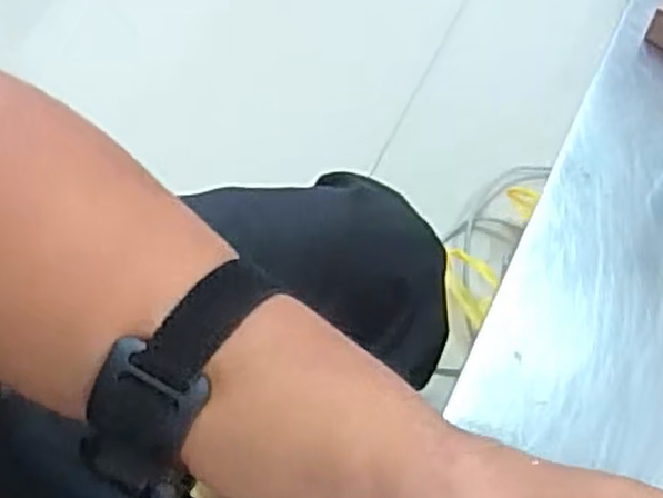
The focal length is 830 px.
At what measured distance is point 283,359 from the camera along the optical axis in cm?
26.9

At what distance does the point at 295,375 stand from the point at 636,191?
247mm

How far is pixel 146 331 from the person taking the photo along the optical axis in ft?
0.912

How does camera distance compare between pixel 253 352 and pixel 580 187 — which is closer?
pixel 253 352

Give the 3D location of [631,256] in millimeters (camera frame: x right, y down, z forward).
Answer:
(152, 4, 413)

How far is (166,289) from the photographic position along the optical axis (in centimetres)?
28.0

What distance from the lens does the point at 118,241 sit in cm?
28.1

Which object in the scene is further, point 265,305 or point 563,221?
point 563,221

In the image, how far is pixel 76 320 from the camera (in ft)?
0.911

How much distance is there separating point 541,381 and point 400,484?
149 mm

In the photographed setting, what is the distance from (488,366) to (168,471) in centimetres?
15.8

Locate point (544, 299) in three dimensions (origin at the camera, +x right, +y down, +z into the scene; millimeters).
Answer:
(103, 24, 395)

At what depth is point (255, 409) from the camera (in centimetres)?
26.5

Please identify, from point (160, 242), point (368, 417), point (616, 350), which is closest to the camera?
point (368, 417)

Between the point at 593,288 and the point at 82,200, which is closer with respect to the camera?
the point at 82,200

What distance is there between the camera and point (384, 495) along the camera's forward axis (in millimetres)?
251

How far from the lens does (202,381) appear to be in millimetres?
272

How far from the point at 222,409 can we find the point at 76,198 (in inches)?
3.33

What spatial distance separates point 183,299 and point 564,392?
18.9cm

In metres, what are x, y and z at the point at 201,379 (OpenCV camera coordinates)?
(-0.042, 0.043, 0.272)

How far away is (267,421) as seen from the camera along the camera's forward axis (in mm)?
264

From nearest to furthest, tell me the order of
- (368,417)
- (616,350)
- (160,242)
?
1. (368,417)
2. (160,242)
3. (616,350)

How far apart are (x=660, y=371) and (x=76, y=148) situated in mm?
276
